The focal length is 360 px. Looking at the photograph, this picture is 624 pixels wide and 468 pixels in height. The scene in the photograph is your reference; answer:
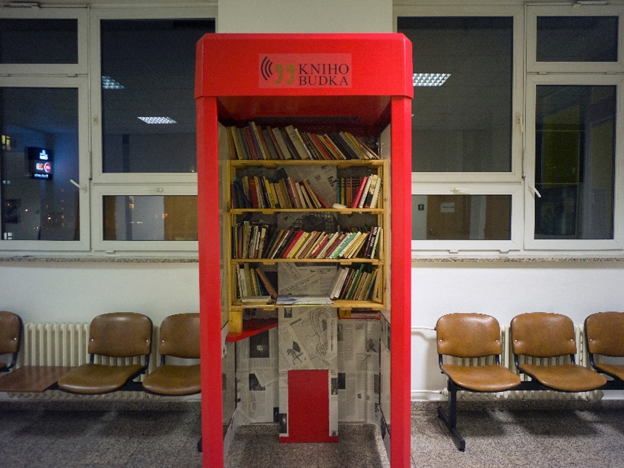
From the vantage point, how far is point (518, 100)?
10.6ft

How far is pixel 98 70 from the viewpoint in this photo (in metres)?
3.30

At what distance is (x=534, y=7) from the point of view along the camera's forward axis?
10.5 ft

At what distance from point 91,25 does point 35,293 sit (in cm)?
249

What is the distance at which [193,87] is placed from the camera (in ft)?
11.3

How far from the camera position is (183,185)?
3283mm

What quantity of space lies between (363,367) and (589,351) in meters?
1.95

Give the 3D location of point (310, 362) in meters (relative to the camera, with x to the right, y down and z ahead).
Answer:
(-0.01, 0.99, 2.74)

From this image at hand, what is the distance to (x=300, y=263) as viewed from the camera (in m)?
2.78

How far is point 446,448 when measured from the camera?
2.64 meters

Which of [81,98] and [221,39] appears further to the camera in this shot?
[81,98]

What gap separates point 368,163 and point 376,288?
89cm

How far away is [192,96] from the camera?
3.37 metres

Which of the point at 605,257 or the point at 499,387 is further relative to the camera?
the point at 605,257

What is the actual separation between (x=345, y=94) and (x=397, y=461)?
213 cm

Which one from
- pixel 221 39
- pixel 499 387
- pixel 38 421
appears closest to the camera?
pixel 221 39

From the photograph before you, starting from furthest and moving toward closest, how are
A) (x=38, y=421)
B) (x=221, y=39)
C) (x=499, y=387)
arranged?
(x=38, y=421)
(x=499, y=387)
(x=221, y=39)

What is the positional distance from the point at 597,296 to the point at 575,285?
0.72 feet

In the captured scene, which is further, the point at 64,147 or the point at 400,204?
the point at 64,147

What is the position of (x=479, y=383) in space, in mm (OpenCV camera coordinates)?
(1229, 1096, 2606)

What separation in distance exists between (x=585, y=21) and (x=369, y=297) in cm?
330

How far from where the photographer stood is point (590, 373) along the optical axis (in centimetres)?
274

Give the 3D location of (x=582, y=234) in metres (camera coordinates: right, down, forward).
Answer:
(2.54, 0.00, 3.31)
